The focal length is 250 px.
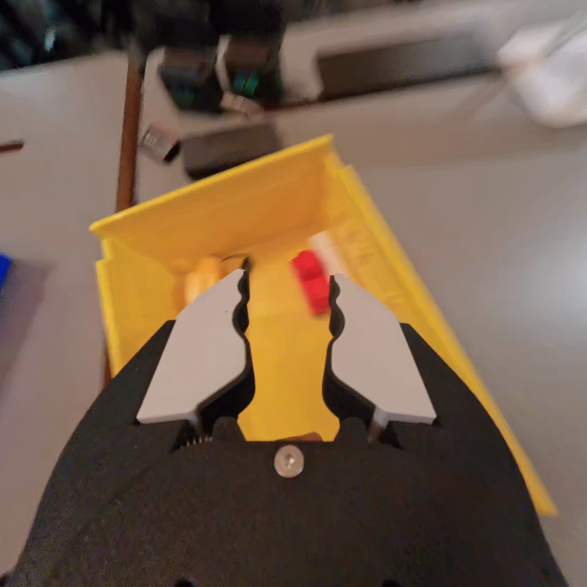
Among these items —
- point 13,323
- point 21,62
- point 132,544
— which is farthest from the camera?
point 21,62

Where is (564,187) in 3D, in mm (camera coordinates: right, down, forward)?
(318, -124, 289)

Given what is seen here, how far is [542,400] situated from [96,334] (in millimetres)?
458

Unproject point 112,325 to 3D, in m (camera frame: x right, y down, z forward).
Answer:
(-0.131, 0.023, 0.178)

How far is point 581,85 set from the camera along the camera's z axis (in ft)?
1.065

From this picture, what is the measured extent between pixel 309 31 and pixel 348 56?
0.091m

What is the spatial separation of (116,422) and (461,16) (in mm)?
647

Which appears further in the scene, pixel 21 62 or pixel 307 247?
pixel 21 62

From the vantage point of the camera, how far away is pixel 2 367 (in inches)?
10.75

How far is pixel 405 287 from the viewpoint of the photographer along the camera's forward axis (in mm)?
174

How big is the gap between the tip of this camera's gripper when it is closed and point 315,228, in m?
0.170

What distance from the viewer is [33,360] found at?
0.273 meters

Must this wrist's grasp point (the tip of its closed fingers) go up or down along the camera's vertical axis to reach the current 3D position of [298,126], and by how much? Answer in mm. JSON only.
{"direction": "up", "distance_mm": 226}

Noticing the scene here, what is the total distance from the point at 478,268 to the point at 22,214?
22.63 inches

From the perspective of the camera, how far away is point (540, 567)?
0.040 metres

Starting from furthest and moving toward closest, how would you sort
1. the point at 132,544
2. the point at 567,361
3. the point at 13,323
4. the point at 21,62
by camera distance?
the point at 21,62 → the point at 13,323 → the point at 567,361 → the point at 132,544

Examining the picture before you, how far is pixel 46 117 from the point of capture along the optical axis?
0.380m

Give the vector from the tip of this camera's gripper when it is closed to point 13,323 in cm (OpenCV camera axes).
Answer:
(-32.4, 4.4, 14.2)

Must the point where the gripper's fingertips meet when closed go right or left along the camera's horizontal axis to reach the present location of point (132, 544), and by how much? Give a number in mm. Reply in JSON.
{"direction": "left", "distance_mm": 25}

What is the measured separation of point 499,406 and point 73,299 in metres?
0.466

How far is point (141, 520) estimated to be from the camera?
4.2 centimetres

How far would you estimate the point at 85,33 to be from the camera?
4.937 ft

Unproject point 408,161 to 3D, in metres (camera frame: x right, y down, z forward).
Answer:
(0.148, -0.170, 0.317)

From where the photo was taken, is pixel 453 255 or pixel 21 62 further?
pixel 21 62

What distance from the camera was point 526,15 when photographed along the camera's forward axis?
0.374 meters

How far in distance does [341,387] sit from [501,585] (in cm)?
4.0

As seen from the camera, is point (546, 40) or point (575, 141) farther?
point (546, 40)
